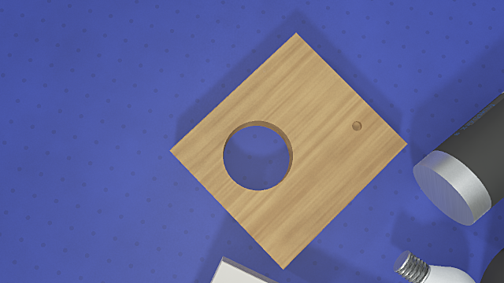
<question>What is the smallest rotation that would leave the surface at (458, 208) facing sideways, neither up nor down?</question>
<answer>Approximately 0°.</answer>
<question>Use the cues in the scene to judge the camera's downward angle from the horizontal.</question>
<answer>Approximately 82°.</answer>
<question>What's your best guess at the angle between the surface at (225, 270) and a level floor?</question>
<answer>Approximately 0°.</answer>
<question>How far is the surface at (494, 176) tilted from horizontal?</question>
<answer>Approximately 12°.</answer>
